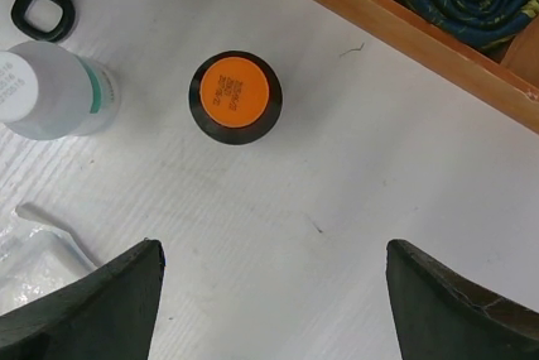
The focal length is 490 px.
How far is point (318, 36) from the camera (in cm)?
29.6
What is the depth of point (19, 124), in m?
0.202
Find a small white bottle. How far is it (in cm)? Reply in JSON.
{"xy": [48, 94], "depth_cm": 20.1}
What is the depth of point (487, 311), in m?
0.090
